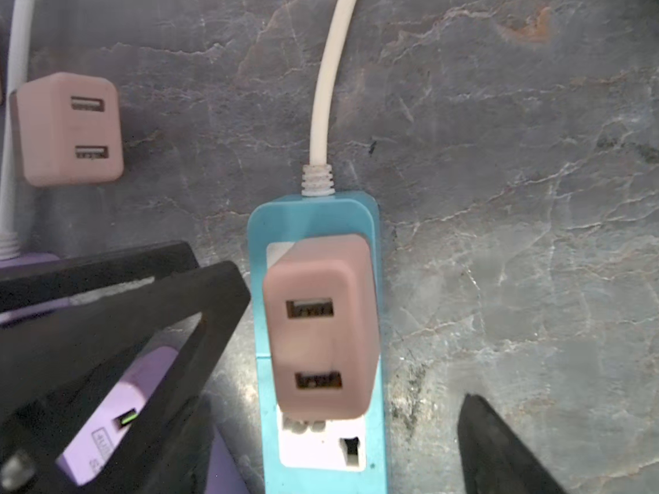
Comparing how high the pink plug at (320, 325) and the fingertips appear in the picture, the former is higher.
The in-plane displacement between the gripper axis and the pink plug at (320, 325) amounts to 2mm to the left and 15mm up.
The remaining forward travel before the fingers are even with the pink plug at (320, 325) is 14mm.
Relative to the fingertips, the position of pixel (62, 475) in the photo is lower.
